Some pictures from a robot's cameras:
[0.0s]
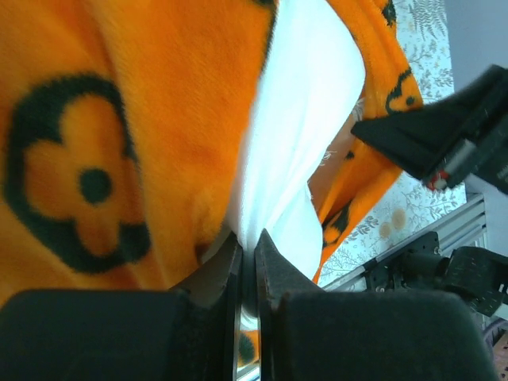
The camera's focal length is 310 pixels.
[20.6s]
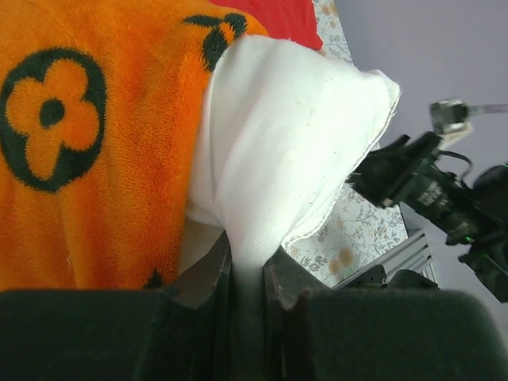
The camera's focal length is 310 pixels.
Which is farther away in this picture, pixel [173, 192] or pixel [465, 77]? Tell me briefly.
Pixel [465, 77].
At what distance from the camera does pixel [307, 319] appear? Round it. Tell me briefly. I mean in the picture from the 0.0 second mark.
About 3 cm from the camera.
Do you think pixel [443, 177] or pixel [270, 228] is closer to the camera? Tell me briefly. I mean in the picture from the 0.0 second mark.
Going with pixel [270, 228].
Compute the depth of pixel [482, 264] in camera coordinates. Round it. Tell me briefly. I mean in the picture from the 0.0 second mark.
About 42 cm.
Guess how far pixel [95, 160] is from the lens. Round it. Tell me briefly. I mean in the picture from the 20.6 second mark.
Its depth is about 15 cm.
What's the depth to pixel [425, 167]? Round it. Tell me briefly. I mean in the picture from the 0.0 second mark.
I'd say 26 cm.
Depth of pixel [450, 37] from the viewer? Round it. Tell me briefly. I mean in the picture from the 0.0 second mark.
Roughly 61 cm from the viewpoint.
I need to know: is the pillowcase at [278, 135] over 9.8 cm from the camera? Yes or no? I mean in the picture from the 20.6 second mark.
Yes
